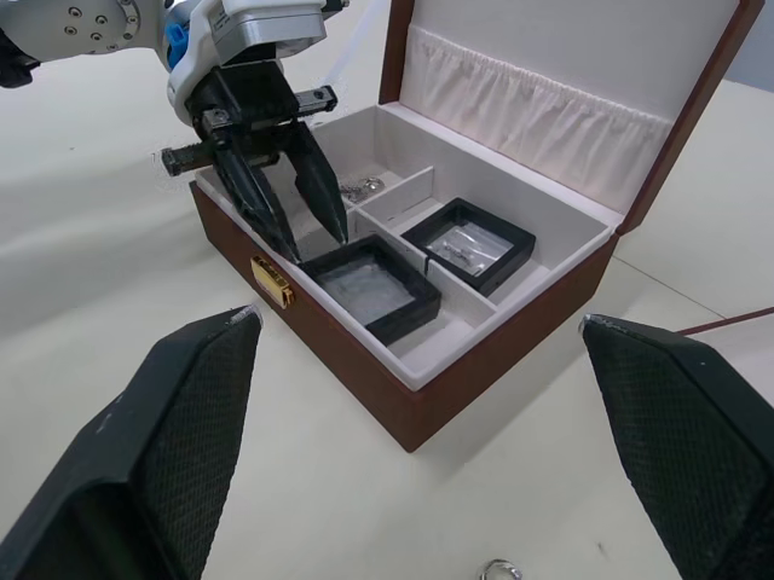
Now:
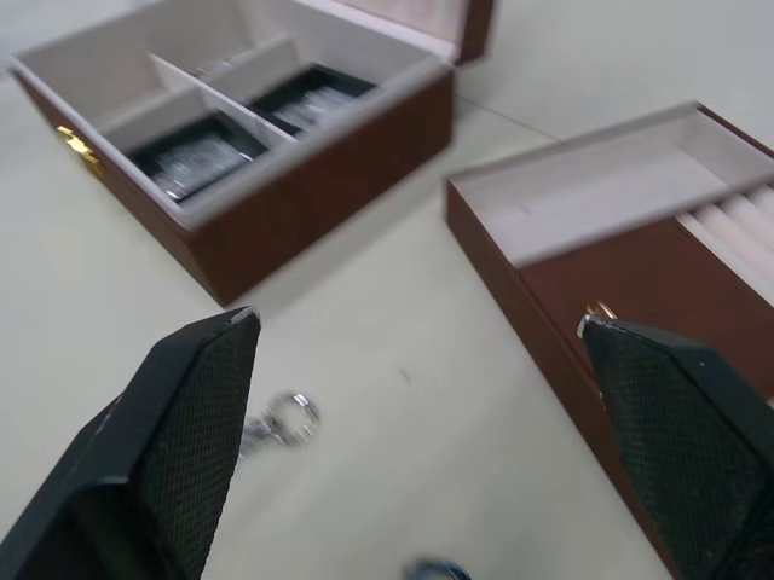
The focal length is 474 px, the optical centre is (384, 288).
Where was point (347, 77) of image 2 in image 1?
[492, 216]
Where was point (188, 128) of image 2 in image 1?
[351, 253]
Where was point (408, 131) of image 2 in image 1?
[576, 290]
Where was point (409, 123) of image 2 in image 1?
[579, 285]
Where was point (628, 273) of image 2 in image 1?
out of view
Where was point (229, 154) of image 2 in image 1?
[392, 283]
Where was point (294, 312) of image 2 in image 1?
[479, 464]
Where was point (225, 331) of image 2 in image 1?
on the gripper
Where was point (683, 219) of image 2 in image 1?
out of view
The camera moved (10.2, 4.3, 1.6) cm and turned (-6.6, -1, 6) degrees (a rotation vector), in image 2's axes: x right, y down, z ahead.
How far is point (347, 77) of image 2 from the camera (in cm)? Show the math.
Same point in image 1: (492, 216)
Lens distortion: small
Corrected for the turn = (492, 216) rotated by (6.6, 1, -6) degrees = (492, 147)
Parallax in x = 492 − 347 = 145 px
Pixels from centre = 492 − 384 = 108 px
Depth = (focal length × move right − pixels from centre × move ahead) / parallax = (474 × 10.2 − 108 × 1.6) / 145 = (4834.8 − 172.8) / 145 = 4662 / 145 = 32.2 cm
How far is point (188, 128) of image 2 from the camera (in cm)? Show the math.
Same point in image 1: (351, 253)
Lens distortion: small
Corrected for the turn = (351, 253) rotated by (6.6, 1, -6) degrees = (352, 201)
Parallax in x = 352 − 188 = 164 px
Pixels from centre = 352 − 384 = -32 px
Depth = (focal length × move right − pixels from centre × move ahead) / parallax = (474 × 10.2 − (-32) × 1.6) / 164 = (4834.8 − (-51.2)) / 164 = 4886 / 164 = 29.8 cm
